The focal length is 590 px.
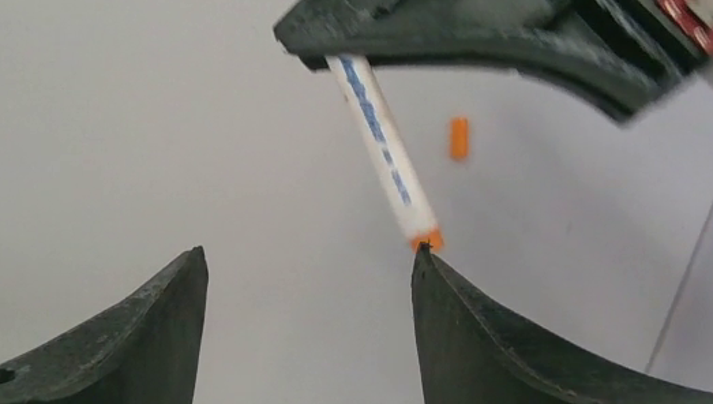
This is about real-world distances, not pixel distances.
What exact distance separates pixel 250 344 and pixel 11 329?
0.141m

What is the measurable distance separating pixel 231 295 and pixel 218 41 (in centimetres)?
15.9

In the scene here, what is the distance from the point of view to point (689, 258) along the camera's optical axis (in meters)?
0.627

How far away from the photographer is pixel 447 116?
0.454m

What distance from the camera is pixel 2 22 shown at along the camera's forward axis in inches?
11.70

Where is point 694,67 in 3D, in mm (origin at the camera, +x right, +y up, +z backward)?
(84, 34, -152)

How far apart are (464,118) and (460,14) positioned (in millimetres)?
278

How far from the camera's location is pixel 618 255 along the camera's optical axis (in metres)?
0.566

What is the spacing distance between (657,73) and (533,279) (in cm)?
37.1

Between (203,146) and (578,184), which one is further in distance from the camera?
(578,184)

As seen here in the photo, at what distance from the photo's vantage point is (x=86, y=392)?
0.224 feet

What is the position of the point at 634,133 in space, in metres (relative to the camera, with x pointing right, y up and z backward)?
(0.261, 0.065, -0.570)

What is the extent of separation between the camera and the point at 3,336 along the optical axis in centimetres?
30.4

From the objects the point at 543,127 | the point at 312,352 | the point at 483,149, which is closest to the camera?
the point at 312,352

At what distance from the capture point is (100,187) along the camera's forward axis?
12.87 inches

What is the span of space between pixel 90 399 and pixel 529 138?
1.544 ft

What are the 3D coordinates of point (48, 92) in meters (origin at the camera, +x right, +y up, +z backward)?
(-0.169, 0.060, -0.311)

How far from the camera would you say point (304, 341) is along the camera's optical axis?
400 millimetres

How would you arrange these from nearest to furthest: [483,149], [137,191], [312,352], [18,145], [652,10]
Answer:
1. [652,10]
2. [18,145]
3. [137,191]
4. [312,352]
5. [483,149]

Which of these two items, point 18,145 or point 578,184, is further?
point 578,184

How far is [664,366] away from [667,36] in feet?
1.807

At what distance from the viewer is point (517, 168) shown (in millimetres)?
495

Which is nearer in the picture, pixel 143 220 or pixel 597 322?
pixel 143 220
